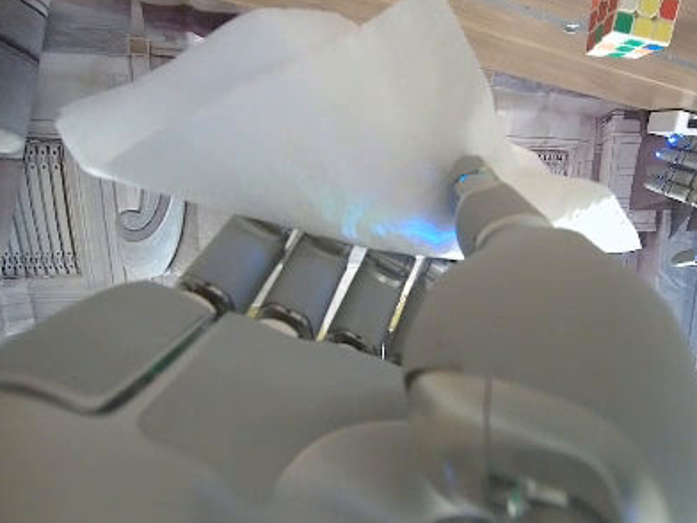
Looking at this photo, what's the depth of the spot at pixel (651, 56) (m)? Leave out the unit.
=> 0.539
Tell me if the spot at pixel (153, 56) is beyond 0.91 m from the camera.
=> No
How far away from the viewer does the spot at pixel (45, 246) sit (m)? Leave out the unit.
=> 0.673
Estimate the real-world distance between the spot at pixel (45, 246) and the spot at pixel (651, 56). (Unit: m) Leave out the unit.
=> 0.964
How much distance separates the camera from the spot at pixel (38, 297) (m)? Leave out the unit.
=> 0.695
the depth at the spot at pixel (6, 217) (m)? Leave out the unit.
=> 0.651
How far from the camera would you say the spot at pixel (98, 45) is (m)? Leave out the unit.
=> 0.637
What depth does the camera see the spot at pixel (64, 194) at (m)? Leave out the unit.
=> 0.660
